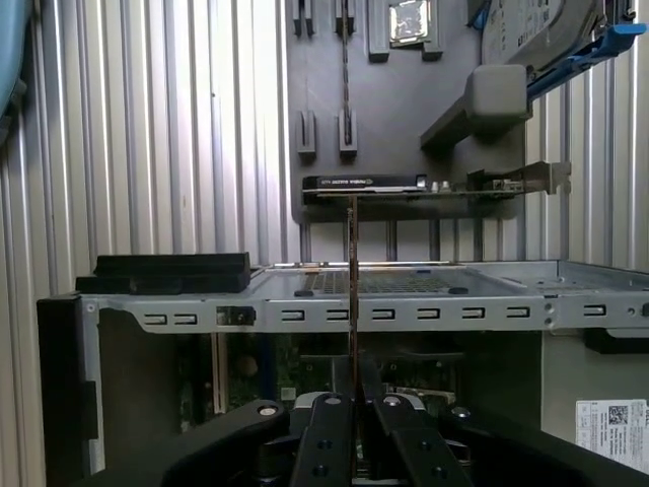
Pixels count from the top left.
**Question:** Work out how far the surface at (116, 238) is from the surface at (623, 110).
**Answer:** approx 47.3cm

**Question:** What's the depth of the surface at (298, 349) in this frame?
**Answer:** 35.9cm.

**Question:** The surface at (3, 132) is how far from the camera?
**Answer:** Close to 34.6cm.

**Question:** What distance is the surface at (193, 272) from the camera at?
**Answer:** Roughly 22.3cm.

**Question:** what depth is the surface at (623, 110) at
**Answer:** Estimated at 35.4cm.

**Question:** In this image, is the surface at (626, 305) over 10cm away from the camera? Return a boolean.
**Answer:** true

